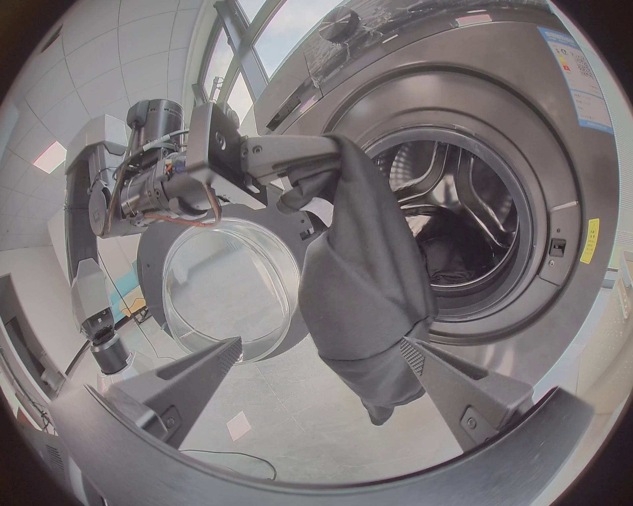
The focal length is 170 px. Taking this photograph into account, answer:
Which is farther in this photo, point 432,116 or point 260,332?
point 260,332

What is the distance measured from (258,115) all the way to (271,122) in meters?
0.062

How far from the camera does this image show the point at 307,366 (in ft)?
1.889

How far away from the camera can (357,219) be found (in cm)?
11.9

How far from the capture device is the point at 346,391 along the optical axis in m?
0.446

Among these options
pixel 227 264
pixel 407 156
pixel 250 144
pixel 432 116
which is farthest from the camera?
pixel 407 156

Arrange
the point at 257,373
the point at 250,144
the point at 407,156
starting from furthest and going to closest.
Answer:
1. the point at 257,373
2. the point at 407,156
3. the point at 250,144

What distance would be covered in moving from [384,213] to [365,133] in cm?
17.2

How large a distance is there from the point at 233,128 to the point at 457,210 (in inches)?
20.80

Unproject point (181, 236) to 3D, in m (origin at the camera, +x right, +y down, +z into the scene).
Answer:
(-0.263, -0.031, 0.278)

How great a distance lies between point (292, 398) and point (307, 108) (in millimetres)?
786

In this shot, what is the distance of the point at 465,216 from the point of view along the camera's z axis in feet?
1.228

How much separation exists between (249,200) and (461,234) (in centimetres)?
52.8

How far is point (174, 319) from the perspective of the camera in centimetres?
29.4

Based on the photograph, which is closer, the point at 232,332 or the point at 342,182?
the point at 342,182

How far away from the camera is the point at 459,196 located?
36.4 cm

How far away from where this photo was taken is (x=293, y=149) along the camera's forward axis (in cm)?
11.3

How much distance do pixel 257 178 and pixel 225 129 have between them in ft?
0.149

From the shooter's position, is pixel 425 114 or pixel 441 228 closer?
pixel 425 114

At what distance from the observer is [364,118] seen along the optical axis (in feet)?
0.655

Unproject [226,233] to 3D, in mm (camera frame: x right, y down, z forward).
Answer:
(-173, -35, 300)

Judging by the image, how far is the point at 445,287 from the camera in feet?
1.013

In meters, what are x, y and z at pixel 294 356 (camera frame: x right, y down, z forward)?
(-0.096, 0.430, 0.640)
